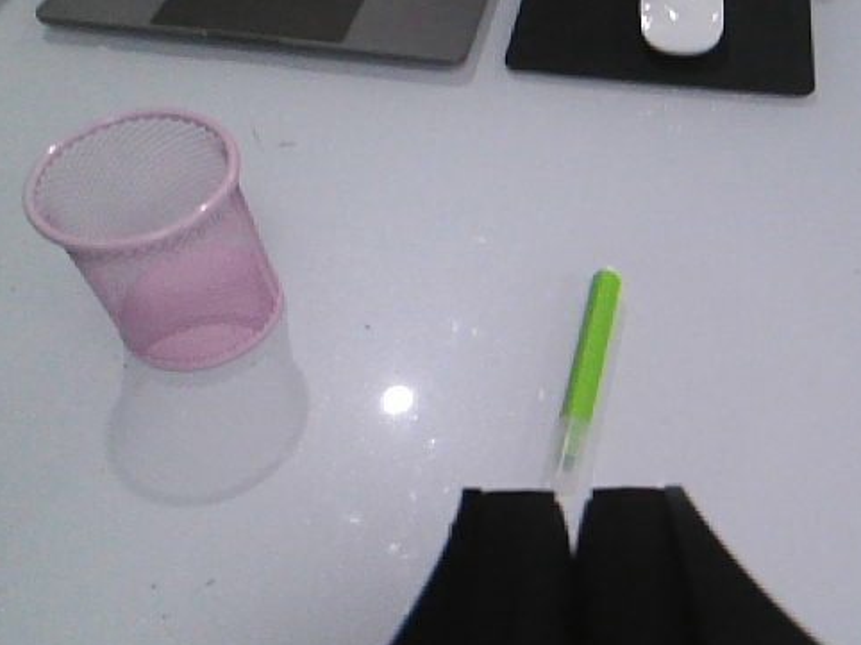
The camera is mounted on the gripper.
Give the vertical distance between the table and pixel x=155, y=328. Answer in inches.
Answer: 1.3 in
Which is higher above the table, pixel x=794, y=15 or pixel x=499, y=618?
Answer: pixel x=499, y=618
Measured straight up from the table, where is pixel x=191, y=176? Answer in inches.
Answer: 2.5 in
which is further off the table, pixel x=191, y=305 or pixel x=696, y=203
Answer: pixel x=191, y=305
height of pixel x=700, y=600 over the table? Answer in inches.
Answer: 11.2 in
